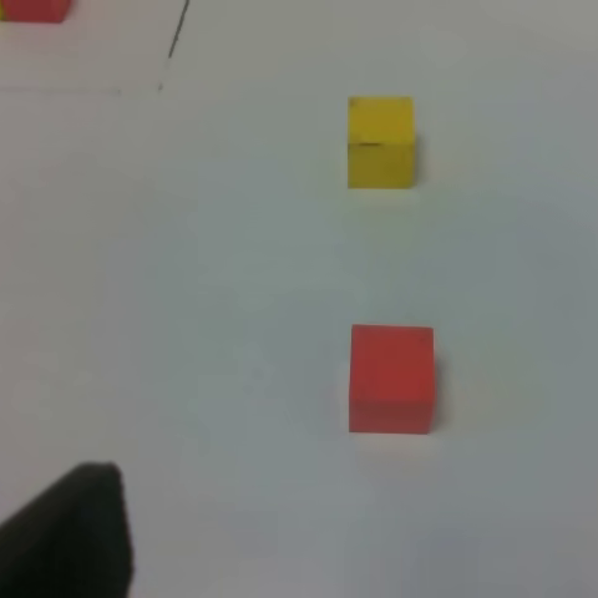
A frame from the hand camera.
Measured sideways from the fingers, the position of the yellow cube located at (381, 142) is 2.1 cm to the right.
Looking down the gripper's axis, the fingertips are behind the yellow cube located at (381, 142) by 35.0 cm.
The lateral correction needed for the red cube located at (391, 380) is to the right.
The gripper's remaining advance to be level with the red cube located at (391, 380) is 21.4 cm.
